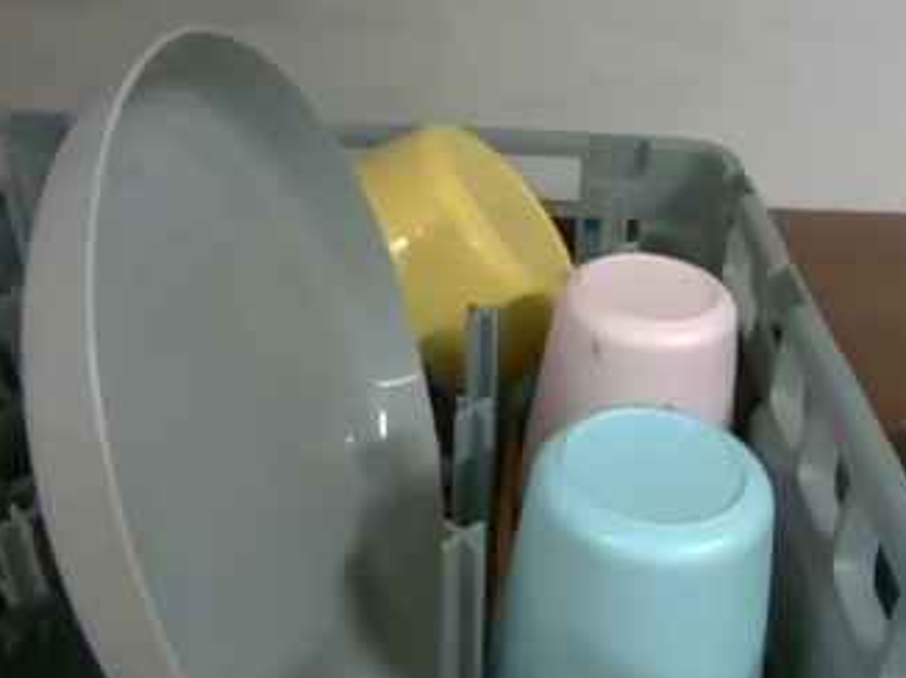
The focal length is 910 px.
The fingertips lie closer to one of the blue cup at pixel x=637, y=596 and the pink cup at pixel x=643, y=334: the blue cup.
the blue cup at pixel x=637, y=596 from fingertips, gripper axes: Right: 2.5 cm, down: 6.8 cm, forward: 7.9 cm.
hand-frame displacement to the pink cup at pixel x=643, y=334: Right: 3.6 cm, down: 5.0 cm, forward: 17.0 cm.
